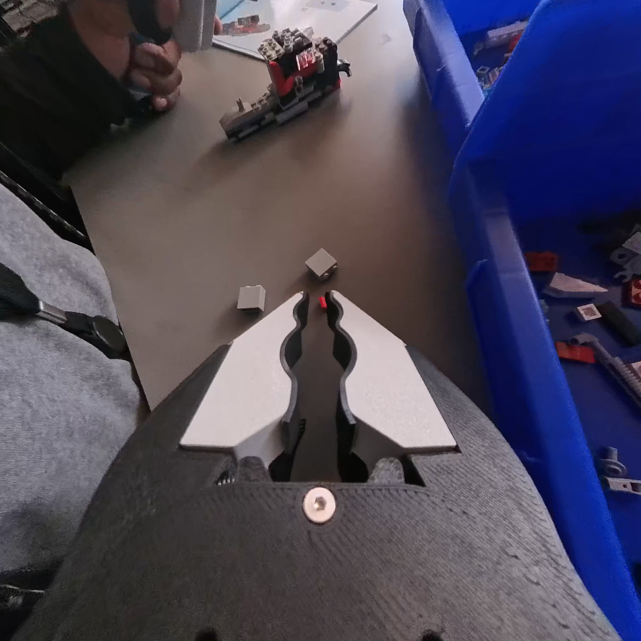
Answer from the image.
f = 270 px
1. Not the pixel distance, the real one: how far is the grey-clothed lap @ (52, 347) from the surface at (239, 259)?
121 mm.
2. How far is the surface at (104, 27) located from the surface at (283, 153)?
194 mm.
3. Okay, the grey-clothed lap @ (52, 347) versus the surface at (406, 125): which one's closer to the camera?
The grey-clothed lap @ (52, 347).
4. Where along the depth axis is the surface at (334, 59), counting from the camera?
239 mm.
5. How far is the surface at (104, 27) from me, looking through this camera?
241 mm.
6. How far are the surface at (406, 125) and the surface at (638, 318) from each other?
206 mm.
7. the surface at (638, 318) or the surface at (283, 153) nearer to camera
The surface at (638, 318).
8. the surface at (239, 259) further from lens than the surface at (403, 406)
Yes.
